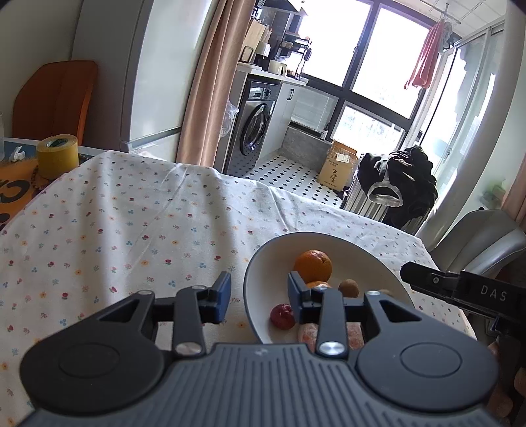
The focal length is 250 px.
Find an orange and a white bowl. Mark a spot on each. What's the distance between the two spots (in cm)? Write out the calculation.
Orange: at (313, 264), depth ~ 25.2 cm
White bowl: at (269, 267), depth ~ 24.3 cm
Gap in the image plane ~ 4.7 cm
Depth gap = 25.2 - 24.3 = 0.9 cm
Total distance = sqrt(gap in the image plane**2 + depth gap**2) = sqrt(4.7**2 + 0.9**2) = 4.8 cm
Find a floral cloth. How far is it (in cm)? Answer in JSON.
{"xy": [125, 224], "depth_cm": 26.2}
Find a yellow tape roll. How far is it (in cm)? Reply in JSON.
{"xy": [57, 153], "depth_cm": 26.8}
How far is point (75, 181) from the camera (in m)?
0.278
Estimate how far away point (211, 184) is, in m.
0.381
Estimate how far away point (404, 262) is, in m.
0.375
